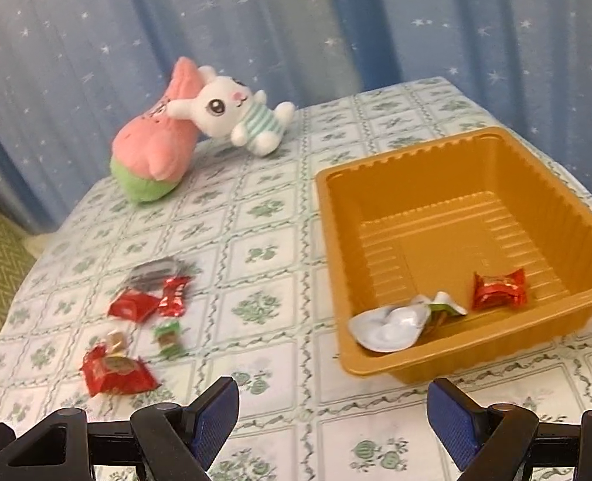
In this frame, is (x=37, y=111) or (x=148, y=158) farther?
(x=37, y=111)

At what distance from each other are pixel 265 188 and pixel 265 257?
5.96 inches

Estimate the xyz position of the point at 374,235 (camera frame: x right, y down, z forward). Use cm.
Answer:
(8.1, -0.6, 45.3)

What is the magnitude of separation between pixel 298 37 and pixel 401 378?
733mm

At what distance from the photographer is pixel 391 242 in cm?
43.5

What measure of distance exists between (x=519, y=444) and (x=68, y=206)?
1566 mm

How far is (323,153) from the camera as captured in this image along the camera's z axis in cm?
64.6

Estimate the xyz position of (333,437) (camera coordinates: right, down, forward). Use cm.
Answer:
(2.5, 13.7, 28.6)

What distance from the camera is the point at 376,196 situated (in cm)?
46.5

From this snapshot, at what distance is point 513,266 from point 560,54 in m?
0.651

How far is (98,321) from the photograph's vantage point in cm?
49.7

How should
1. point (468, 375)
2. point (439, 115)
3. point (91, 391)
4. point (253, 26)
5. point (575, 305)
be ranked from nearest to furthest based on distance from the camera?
point (575, 305), point (468, 375), point (91, 391), point (439, 115), point (253, 26)

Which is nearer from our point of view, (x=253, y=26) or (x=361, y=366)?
(x=361, y=366)

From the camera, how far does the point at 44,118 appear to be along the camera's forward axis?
3.807 ft

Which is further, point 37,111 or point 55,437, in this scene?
point 37,111

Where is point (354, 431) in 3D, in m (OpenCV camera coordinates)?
(0.040, 0.132, 0.284)

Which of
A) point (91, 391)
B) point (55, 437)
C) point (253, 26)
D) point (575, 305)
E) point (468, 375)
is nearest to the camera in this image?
point (55, 437)

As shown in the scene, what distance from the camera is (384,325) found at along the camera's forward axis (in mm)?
270

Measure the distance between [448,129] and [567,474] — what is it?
0.505 m

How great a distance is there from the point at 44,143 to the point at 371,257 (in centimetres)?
124.7

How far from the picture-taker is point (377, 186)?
1.514ft

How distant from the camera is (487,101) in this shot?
2.862 ft

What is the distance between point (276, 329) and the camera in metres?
0.392
